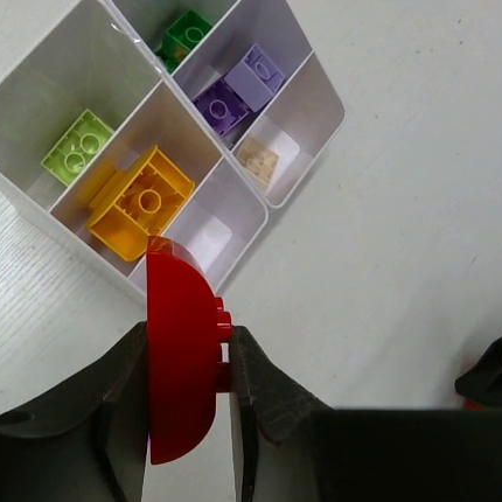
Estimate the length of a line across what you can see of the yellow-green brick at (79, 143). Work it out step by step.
Real span: about 4.7 cm
Endpoints: (53, 175), (100, 120)
Span in the image = sqrt((100 - 53)^2 + (175 - 120)^2) = 72 px
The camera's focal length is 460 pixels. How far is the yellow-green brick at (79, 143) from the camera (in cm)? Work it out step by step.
Distance = focal length * real span / span in the image = 460 * 4.7 / 72 = 30.0 cm
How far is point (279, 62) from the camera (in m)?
0.316
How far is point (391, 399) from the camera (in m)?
0.387
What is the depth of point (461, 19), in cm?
43.7
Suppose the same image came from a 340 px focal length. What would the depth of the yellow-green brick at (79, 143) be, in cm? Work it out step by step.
Distance = focal length * real span / span in the image = 340 * 4.7 / 72 = 22.2 cm
